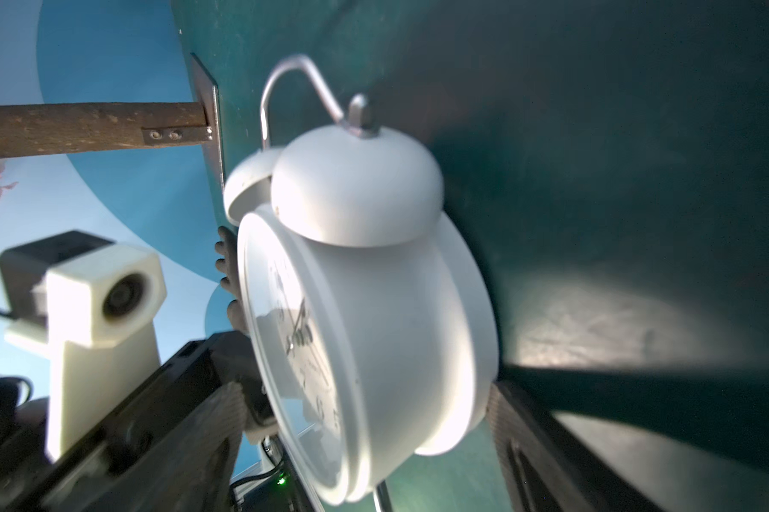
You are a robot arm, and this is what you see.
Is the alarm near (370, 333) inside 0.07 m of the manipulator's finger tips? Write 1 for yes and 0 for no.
1

